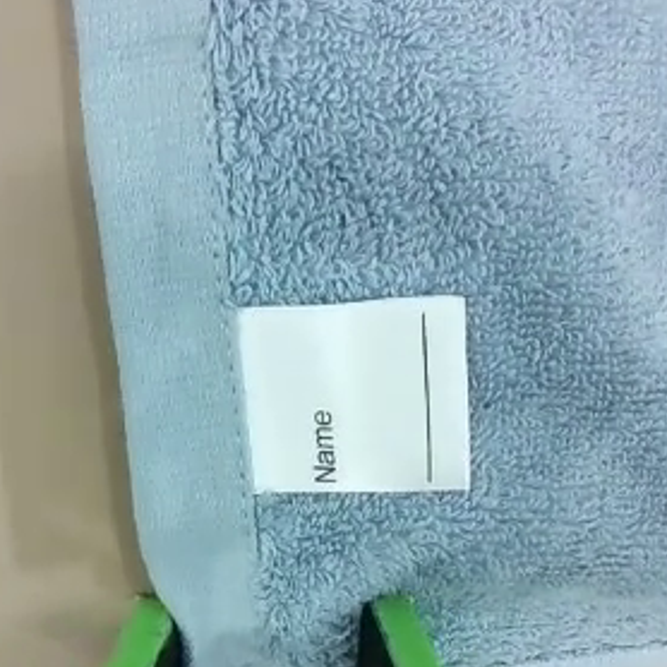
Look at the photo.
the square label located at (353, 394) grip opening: 0.035 metres
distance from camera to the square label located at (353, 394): 0.134 metres
